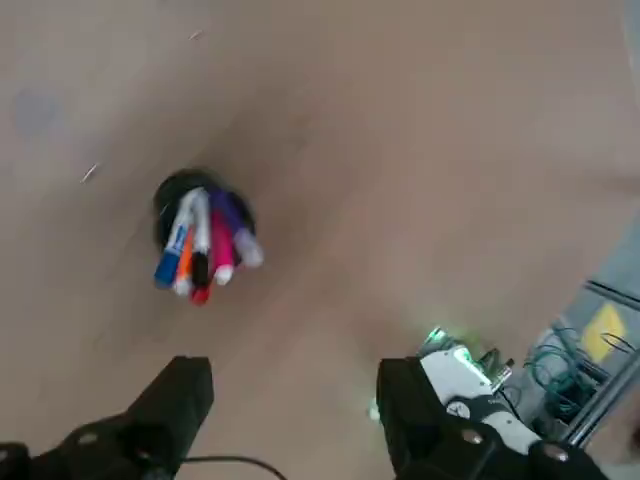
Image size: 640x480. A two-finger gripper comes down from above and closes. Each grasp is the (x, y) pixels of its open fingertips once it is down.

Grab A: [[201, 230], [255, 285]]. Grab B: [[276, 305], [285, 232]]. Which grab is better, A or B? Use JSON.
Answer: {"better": "A", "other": "misses"}

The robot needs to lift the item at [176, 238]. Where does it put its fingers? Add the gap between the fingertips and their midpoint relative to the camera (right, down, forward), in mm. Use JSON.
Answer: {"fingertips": [[185, 303], [265, 244]], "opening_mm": 89, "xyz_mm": [-89, 27, 354]}

